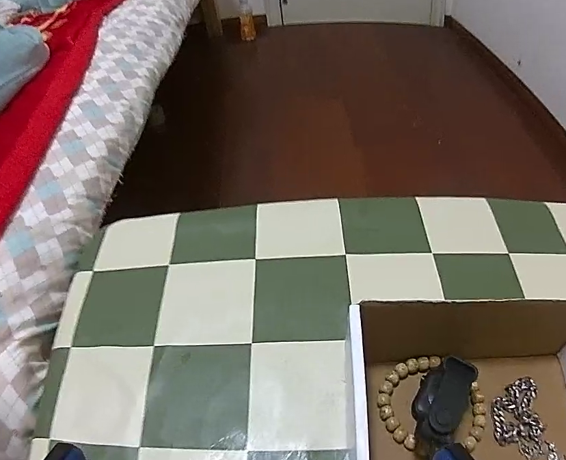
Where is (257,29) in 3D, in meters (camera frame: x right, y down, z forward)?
(-0.118, -1.090, 2.067)

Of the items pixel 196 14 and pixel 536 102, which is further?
pixel 196 14

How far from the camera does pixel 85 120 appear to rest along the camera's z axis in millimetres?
560

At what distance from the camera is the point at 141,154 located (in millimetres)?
1292

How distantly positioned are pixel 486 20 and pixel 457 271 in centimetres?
180.7

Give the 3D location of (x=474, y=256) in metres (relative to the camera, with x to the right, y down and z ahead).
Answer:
(0.169, 0.017, 0.344)

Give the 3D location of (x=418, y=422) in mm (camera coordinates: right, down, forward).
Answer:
(90, 121, 241)

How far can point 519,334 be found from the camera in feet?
0.824

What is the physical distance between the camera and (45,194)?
0.440 m

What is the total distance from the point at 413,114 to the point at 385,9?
1037mm

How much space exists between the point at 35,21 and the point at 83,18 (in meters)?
0.574

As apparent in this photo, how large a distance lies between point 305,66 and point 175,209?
36.55 inches

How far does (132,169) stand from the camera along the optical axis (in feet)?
4.059

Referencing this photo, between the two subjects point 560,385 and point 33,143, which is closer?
point 560,385

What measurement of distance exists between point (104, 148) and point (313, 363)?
422 mm

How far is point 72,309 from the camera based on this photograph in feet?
1.096

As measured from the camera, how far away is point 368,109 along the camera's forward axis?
1.384 meters

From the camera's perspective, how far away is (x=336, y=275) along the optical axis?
0.338m

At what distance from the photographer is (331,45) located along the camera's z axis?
1830 mm

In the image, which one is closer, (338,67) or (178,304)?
(178,304)

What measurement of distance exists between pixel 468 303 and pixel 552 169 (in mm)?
1239

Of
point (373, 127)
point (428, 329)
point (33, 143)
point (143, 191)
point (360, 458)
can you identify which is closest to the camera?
point (360, 458)

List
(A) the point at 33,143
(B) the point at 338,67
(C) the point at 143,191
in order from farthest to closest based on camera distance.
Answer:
(B) the point at 338,67 → (C) the point at 143,191 → (A) the point at 33,143
